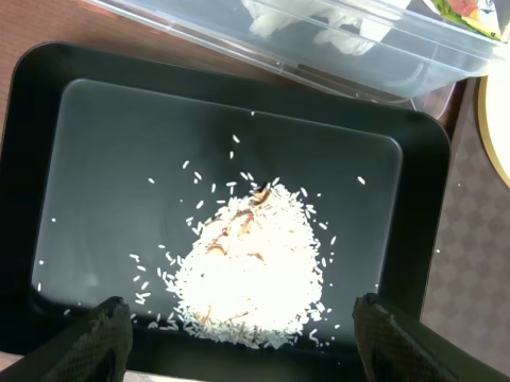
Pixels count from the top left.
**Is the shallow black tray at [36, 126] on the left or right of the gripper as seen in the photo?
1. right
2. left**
2

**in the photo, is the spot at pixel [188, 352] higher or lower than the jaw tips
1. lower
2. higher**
1

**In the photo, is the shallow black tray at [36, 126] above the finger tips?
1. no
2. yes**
2

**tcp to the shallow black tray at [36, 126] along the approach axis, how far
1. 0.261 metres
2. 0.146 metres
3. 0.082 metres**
2

